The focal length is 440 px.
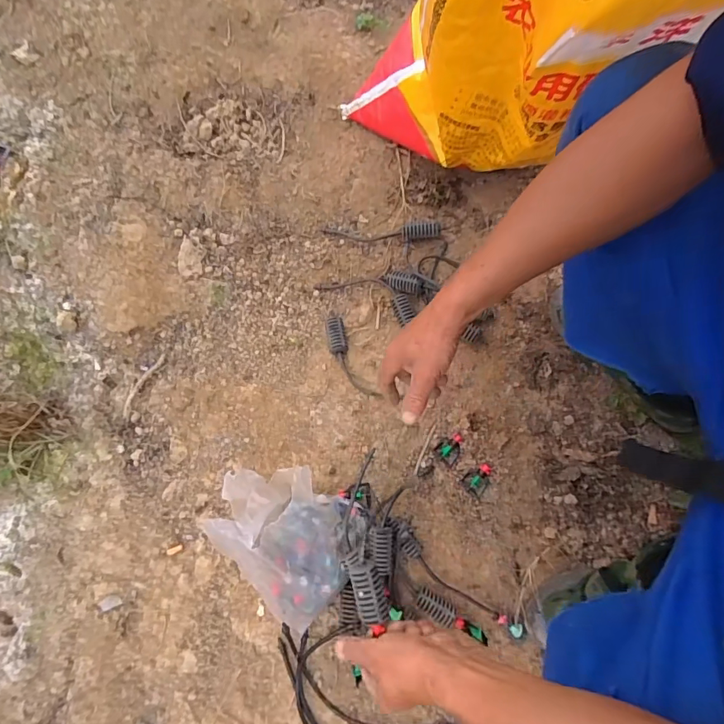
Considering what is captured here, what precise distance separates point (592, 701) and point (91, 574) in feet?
2.163

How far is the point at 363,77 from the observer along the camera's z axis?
0.784 meters

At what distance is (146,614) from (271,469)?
266mm

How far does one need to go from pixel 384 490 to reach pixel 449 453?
0.113 m

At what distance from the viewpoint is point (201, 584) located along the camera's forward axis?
64.5 cm

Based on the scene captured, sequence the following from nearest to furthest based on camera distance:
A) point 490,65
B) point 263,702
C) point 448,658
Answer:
point 448,658 → point 490,65 → point 263,702

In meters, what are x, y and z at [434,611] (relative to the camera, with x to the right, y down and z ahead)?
(0.098, 0.335, 0.595)

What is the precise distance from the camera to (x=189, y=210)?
0.764 m

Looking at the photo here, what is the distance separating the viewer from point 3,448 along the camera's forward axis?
654 mm

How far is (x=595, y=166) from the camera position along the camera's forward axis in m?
0.303

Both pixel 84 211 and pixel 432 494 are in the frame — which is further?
pixel 84 211

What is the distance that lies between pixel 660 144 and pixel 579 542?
0.546m

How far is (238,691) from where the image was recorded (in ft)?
2.012

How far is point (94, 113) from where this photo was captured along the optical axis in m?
0.761

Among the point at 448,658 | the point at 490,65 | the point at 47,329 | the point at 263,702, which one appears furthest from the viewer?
the point at 47,329

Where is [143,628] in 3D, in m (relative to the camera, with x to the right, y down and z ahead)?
(-0.312, 0.380, 0.634)

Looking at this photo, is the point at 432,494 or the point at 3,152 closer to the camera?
the point at 432,494

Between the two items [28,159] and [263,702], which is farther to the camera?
[28,159]

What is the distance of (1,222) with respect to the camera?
0.736m

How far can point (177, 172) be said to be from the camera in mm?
773

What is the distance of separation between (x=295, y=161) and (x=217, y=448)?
0.500 metres

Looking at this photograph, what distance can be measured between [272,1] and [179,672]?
3.606 feet

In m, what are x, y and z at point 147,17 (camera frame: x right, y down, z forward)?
(-0.377, -0.606, 0.781)
